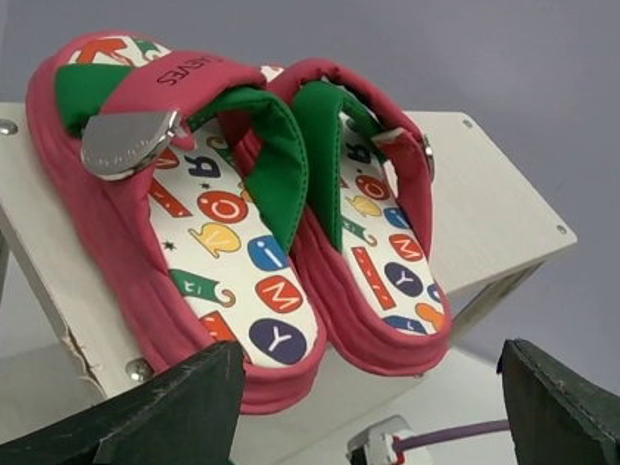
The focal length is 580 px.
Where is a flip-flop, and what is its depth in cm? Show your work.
Pixel: (189, 243)
Endpoints: (98, 265), (305, 161)
Size in pixels = sqrt((305 - 98)^2 + (265 - 161)^2) = 232 px
True size: about 11.1 cm
Distance = focal length * true size / size in pixels = 580 * 11.1 / 232 = 27.8 cm
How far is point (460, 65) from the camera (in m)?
0.640
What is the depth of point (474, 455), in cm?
81.9
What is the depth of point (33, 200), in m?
0.275
